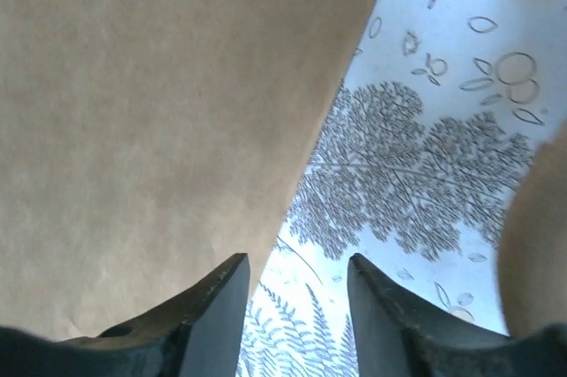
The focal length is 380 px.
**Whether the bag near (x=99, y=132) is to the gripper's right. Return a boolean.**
False

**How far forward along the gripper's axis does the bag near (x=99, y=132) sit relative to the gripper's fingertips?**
Close to 5 cm.

